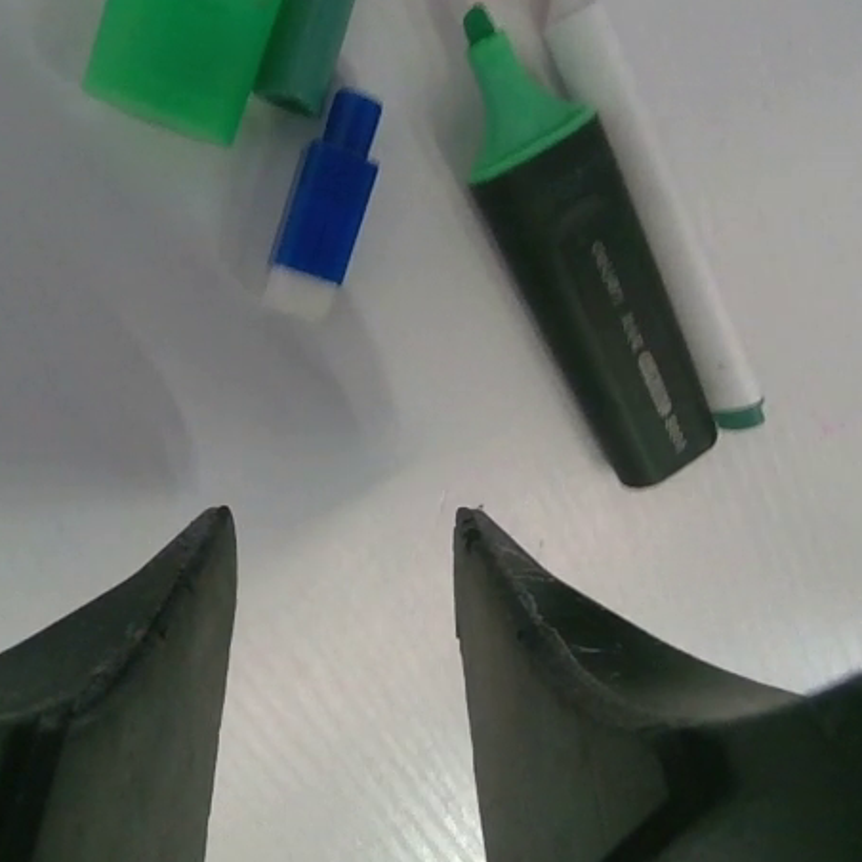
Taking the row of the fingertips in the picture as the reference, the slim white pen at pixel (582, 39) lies above it.
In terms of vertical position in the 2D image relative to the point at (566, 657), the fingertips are further up.
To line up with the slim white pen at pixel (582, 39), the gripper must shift right.
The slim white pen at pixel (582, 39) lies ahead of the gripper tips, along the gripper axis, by 0.069 m.
